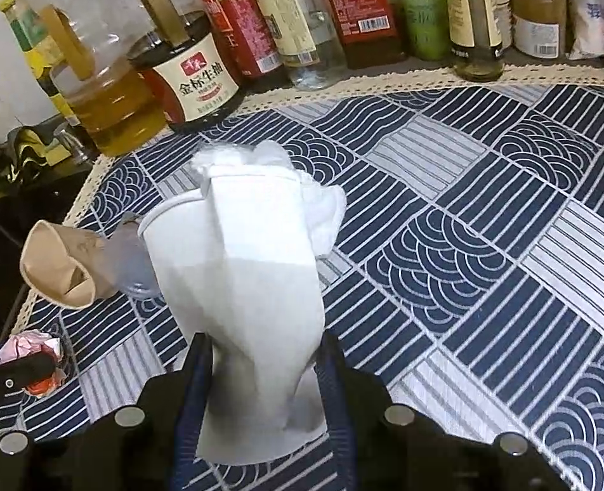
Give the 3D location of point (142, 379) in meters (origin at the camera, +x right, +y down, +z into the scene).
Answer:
(-0.113, 0.096, 0.251)

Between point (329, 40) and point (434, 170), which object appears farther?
point (329, 40)

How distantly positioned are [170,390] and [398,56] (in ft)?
1.32

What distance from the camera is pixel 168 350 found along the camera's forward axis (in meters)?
0.26

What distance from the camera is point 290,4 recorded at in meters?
0.31

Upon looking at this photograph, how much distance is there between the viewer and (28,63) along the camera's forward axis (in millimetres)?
398

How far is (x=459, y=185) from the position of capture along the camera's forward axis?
0.879 feet

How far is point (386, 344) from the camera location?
21.9 centimetres

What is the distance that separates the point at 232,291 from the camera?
0.10 m

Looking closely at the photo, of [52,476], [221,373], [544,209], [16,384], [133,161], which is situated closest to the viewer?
[52,476]

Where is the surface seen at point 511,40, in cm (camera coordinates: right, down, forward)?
(23.4, -22.0, 33.8)

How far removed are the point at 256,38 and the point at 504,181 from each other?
0.28 meters

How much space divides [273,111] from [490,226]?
256 mm

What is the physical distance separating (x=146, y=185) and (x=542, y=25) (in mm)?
455

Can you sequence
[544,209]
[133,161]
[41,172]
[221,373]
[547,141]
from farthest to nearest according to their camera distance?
1. [41,172]
2. [133,161]
3. [547,141]
4. [544,209]
5. [221,373]

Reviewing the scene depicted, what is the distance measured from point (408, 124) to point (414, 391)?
22.5cm

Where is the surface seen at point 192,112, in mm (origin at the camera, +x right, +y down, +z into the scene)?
(-117, -145, 396)

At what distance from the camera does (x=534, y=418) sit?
16.5 centimetres

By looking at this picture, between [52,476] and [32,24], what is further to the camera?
[32,24]

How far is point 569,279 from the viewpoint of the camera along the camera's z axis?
20.0 centimetres

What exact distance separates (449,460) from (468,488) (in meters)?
0.01

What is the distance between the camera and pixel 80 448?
0.06 metres

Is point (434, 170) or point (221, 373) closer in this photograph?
point (221, 373)
